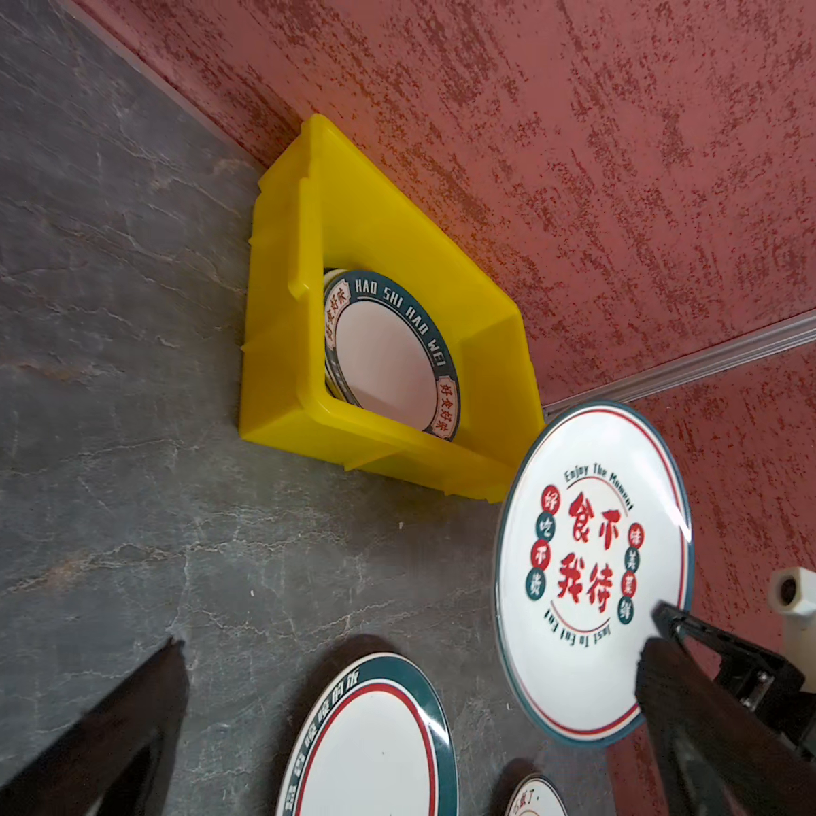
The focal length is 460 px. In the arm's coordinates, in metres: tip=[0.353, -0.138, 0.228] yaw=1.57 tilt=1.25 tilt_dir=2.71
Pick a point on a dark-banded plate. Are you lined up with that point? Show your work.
Dark-banded plate: at (387, 354)
Spot straight below the gripper: (38, 695)
Offset right in the picture ≈ 0.178 m
Offset up in the picture ≈ 0.273 m
Picture right, in the arm's axes = (cos(yaw), sin(yaw)) = (cos(1.57), sin(1.57)) = (0.001, 1.000)
Picture up, in the arm's axes = (-sin(yaw), cos(yaw)) = (-1.000, 0.001)
Move = offset right * picture right + offset up * picture up = 0.178 * (0.001, 1.000) + 0.273 * (-1.000, 0.001) = (-0.273, 0.178) m
Target = tip + move = (0.353, -0.138) + (-0.273, 0.178) = (0.080, 0.040) m
Length of the move = sqrt((-0.273)^2 + 0.178^2) = 0.326 m
Lined up (within 0.02 m)? 0.326 >= 0.02, so no
